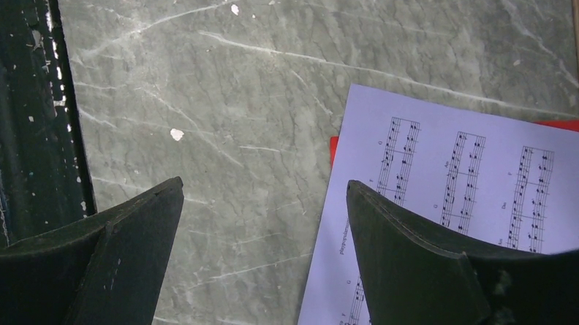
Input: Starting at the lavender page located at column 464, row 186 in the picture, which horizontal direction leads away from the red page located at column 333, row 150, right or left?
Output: right
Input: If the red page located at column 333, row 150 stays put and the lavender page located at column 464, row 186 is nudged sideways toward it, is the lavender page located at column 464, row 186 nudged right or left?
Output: left
